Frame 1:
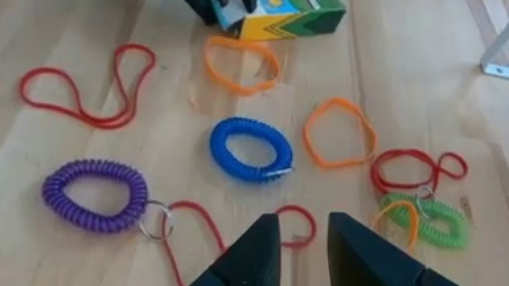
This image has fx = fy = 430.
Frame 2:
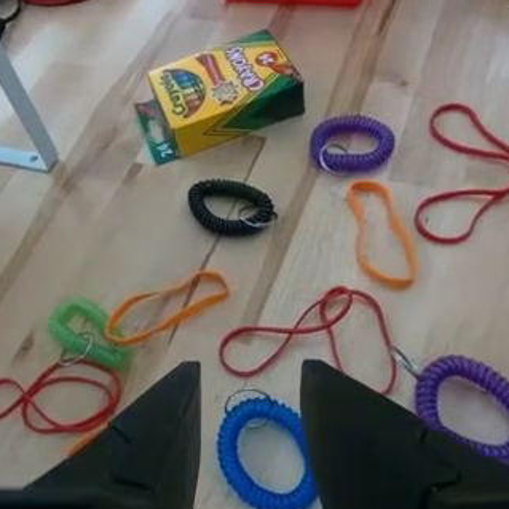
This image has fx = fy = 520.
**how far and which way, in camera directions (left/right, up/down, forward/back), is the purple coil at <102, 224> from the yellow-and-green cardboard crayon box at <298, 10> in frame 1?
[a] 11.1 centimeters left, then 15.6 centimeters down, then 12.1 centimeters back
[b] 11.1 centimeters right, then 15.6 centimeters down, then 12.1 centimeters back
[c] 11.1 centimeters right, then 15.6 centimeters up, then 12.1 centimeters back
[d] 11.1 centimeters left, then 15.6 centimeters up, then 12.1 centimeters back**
a

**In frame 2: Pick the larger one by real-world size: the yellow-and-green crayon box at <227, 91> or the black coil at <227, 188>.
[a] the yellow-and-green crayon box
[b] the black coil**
a

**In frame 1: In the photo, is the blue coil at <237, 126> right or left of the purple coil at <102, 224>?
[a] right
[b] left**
a

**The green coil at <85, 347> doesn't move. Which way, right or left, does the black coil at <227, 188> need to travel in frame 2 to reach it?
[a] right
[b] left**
b

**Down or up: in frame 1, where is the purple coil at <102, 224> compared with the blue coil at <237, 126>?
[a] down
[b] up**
a

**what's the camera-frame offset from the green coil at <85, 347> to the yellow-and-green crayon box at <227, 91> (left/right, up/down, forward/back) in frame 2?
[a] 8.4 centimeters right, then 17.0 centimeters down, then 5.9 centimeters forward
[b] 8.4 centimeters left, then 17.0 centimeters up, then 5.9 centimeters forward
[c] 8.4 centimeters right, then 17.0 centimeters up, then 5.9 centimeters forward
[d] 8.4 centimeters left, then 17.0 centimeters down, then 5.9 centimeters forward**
c

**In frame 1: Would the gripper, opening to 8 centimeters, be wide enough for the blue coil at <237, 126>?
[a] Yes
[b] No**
a

